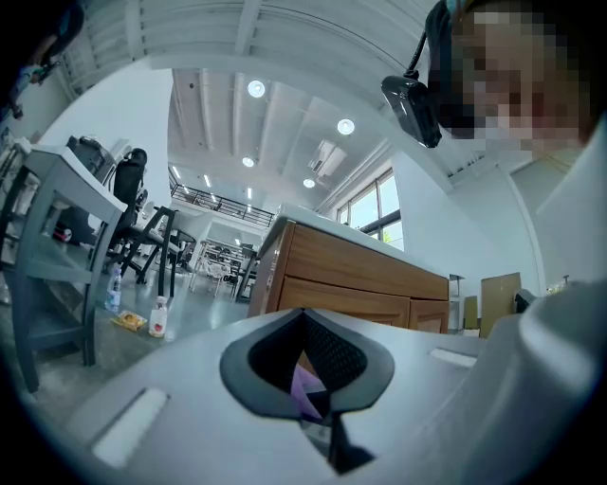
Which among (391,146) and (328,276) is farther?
(391,146)

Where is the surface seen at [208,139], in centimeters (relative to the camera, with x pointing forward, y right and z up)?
(418.7, -359.1, 377.8)

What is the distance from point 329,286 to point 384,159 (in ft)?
16.834

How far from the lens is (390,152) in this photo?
359.4 cm

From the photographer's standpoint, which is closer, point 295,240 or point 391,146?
point 295,240

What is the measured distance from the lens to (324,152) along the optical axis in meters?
4.462

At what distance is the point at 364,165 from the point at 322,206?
278.9cm

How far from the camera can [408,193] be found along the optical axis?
9.612 ft

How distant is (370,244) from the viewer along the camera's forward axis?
0.237 m

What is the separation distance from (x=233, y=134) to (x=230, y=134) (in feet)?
0.409

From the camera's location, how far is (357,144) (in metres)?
3.864

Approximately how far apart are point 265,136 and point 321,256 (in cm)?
558.6

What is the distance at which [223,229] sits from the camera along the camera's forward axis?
532.1 centimetres

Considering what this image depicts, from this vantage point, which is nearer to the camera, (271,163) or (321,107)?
(321,107)

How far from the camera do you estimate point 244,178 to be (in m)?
5.393

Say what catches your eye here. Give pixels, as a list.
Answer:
- grey desk (57, 189)
- small bottle (158, 315)
- yellow packet (127, 321)

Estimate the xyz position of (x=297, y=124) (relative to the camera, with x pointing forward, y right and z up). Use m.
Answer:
(3.730, -0.174, 3.549)

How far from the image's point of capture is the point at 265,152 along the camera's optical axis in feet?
16.003
